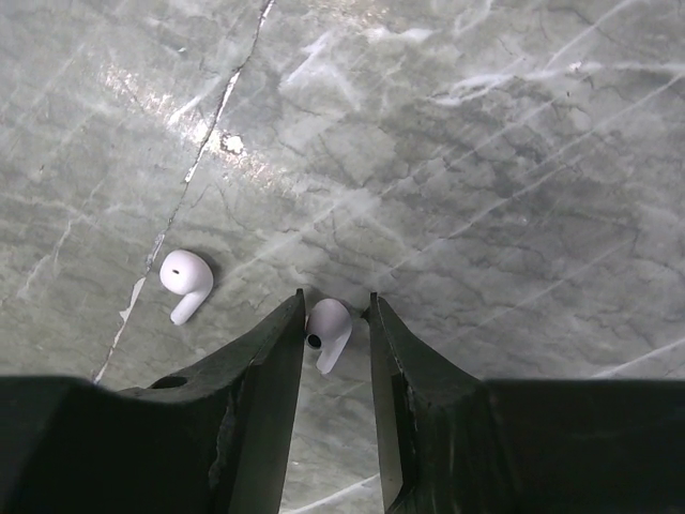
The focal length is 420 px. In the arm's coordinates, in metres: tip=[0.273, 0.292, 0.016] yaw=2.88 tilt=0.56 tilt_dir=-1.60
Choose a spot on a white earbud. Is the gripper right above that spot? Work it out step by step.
White earbud: pixel (186, 275)
Spot straight below the gripper: (335, 306)
Offset right in the image: about -0.050 m
Offset up in the image: about 0.013 m
Image right, in the arm's axes = (cos(yaw), sin(yaw)) = (cos(2.88), sin(2.88)) = (-0.966, 0.259)
Image up, in the arm's axes = (-sin(yaw), cos(yaw)) = (-0.259, -0.966)
Move = offset right * image right + offset up * image up = -0.050 * (-0.966, 0.259) + 0.013 * (-0.259, -0.966) = (0.045, -0.026) m
Target = tip + move = (0.273, 0.292) + (0.045, -0.026) = (0.318, 0.266) m
Distance to move = sqrt(0.045^2 + (-0.026)^2) = 0.052 m
Lined up (within 0.02 m)? 0.052 >= 0.02, so no
